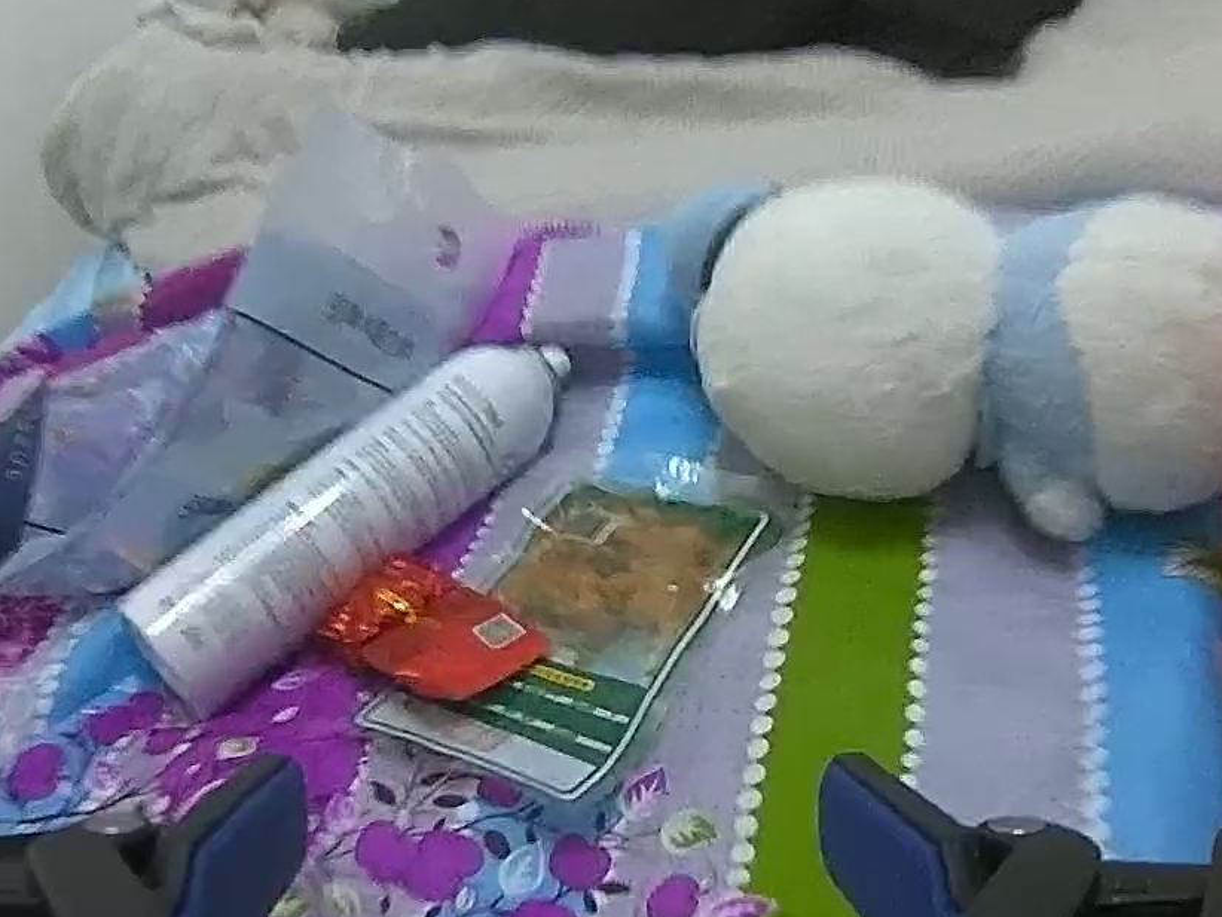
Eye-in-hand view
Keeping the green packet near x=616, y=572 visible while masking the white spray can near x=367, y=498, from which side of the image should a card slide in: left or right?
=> left
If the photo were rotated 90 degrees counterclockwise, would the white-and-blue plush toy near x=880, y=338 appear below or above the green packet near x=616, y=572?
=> above
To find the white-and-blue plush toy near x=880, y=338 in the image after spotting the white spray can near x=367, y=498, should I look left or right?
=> right
